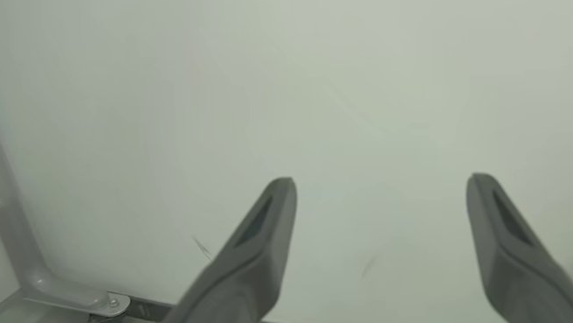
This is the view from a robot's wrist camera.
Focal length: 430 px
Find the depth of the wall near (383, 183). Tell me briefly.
In this image, the depth of the wall near (383, 183) is roughly 507 mm.
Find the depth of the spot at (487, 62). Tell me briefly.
In this image, the depth of the spot at (487, 62) is roughly 398 mm.
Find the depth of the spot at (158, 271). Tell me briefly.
In this image, the depth of the spot at (158, 271) is roughly 743 mm.
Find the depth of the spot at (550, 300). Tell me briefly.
In this image, the depth of the spot at (550, 300) is roughly 66 mm.
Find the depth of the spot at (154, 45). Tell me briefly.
In this image, the depth of the spot at (154, 45) is roughly 552 mm.
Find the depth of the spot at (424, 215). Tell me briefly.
In this image, the depth of the spot at (424, 215) is roughly 503 mm.
